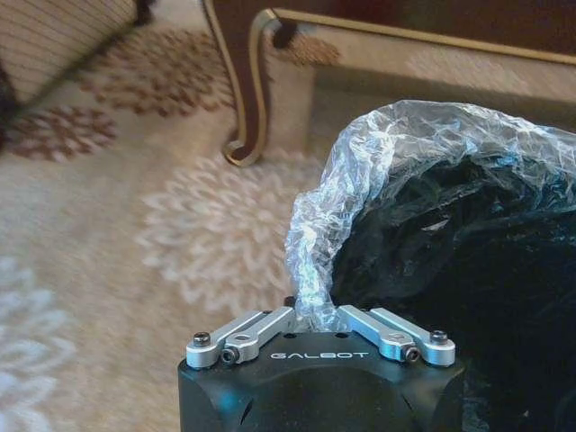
Question: What's the distance from my viewpoint to the point at x=462, y=69? A rough figure will do.
Answer: about 54 inches

Question: Judging from the image, how far is the point at x=60, y=59 from the point at x=44, y=379? A rough figure will do.
Answer: about 31 inches

Question: How far away does the point at x=60, y=59 sit from the point where this was shot? A rough figure will do.
Answer: about 34 inches

Question: What is the distance between the camera and the point at x=88, y=174? A rough figure will do.
Answer: about 29 inches

Question: Depth-wise, which is further back, the point at x=85, y=259 or the point at x=85, y=124?
Answer: the point at x=85, y=124

Question: Given the point at x=44, y=379 and the point at x=73, y=299, return the one closer to the camera.
Answer: the point at x=44, y=379

Question: Between the point at x=73, y=299 and the point at x=88, y=174, how far is it? A rough figure will do.
Answer: about 12 inches

